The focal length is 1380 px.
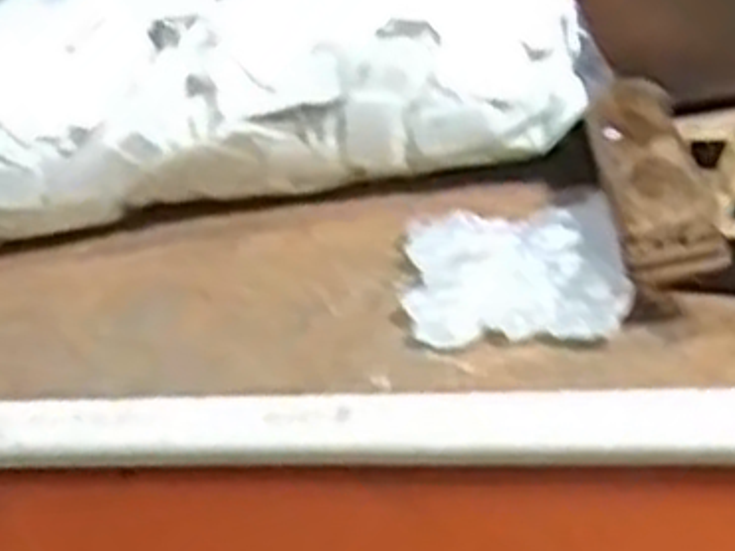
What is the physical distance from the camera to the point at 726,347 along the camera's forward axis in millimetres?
439

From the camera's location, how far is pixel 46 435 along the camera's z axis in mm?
446

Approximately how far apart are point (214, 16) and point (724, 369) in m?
0.236

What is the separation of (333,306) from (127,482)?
9.4cm

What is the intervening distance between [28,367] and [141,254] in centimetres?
7.5

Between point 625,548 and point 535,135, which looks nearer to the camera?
point 625,548

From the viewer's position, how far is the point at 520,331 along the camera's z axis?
17.85 inches

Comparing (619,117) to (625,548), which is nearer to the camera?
(625,548)

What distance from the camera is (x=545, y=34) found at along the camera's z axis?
52.2 cm

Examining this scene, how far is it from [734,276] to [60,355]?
0.236m

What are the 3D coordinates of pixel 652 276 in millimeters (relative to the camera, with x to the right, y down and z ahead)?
(92, 0, 438)

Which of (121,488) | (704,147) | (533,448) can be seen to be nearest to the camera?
(533,448)

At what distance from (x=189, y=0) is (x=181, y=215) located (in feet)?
0.277

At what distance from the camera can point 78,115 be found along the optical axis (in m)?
0.534

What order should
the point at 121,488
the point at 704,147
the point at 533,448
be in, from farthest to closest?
1. the point at 704,147
2. the point at 121,488
3. the point at 533,448

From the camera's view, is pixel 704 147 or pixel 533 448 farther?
pixel 704 147

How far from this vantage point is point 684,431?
1.320 feet

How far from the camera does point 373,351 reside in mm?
466

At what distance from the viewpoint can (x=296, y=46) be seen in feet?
1.726

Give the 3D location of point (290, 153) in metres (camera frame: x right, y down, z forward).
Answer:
(-0.030, -0.047, 0.537)

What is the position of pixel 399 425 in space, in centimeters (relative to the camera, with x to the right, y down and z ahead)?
(1.0, 4.6, 42.6)

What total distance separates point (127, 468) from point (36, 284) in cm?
12.1

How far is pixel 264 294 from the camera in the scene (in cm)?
51.5
